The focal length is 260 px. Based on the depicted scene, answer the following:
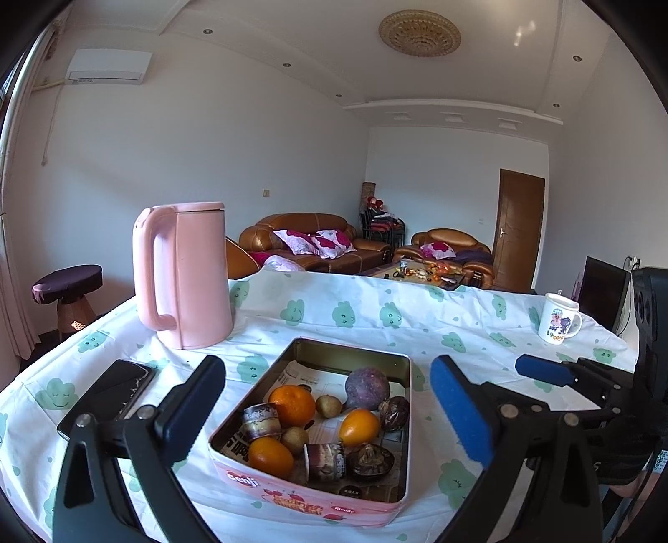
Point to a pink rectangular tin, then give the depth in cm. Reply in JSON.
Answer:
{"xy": [292, 499], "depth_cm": 13.1}

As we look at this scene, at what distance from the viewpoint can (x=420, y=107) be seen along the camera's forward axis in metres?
3.117

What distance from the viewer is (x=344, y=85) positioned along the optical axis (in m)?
2.878

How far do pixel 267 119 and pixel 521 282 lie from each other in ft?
15.173

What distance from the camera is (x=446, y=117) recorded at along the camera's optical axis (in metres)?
3.241

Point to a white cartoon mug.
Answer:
(557,318)

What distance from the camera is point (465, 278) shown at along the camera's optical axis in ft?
9.681

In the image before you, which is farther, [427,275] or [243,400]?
[427,275]

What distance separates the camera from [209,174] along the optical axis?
222.0cm

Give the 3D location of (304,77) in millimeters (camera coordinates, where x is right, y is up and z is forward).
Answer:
(-302, 2881, 2665)

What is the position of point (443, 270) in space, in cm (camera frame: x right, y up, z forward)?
(110.0, 14.5, 222.9)

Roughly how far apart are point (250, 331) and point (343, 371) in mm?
171

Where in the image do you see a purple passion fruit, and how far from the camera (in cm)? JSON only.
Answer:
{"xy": [368, 388], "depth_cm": 24.1}

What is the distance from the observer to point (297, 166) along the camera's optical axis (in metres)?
3.198

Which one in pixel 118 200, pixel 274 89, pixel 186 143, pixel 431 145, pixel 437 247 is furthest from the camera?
pixel 431 145

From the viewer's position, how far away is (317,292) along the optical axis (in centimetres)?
50.3

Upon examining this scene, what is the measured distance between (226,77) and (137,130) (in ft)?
3.850

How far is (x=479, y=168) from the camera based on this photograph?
352.0cm

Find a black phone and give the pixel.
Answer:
(112, 393)

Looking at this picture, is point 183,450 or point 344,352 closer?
point 183,450

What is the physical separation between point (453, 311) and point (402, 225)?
4137 mm

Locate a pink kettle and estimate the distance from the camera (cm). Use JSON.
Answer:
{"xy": [183, 275], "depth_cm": 31.6}
